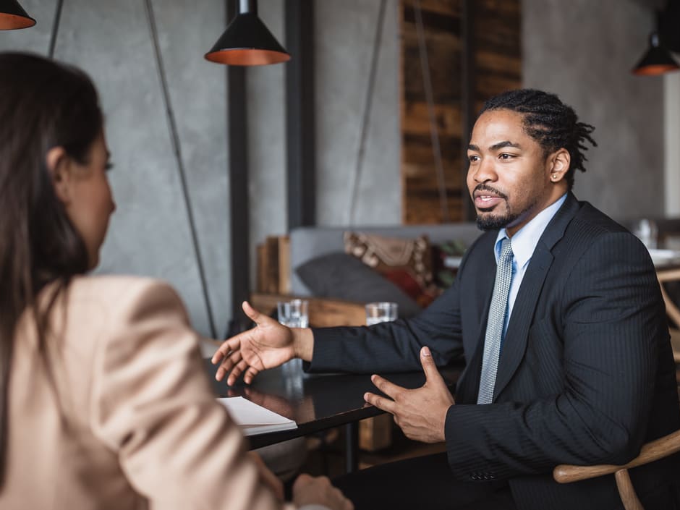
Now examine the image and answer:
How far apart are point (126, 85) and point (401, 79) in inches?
81.7

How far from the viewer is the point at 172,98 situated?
3.94 metres

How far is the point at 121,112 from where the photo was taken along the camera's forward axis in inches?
146

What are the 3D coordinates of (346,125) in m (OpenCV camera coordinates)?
(0.05, -0.87, 4.77)

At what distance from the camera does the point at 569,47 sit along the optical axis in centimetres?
669

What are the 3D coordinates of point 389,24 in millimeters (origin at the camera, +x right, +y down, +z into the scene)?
(350, -1625, 5001)

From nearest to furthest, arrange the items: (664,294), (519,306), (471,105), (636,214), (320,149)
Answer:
(519,306)
(664,294)
(320,149)
(471,105)
(636,214)

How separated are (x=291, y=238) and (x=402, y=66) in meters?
1.71

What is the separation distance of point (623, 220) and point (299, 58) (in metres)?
4.21

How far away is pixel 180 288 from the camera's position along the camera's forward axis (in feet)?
13.2

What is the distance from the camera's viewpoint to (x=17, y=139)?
2.47 ft

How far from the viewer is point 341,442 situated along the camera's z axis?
351cm

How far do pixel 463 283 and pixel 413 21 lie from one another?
3752mm

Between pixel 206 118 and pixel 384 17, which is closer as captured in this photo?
pixel 206 118

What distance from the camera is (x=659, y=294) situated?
1408 mm

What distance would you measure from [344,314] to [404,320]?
1.60m

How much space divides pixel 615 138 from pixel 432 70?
9.62 ft

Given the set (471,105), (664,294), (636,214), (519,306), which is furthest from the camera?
(636,214)

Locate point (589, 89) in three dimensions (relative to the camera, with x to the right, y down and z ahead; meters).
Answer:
(2.45, -1.63, 6.90)

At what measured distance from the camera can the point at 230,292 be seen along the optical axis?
4.23m

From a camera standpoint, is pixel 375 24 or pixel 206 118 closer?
pixel 206 118

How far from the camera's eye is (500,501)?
1469mm

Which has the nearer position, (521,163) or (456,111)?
(521,163)
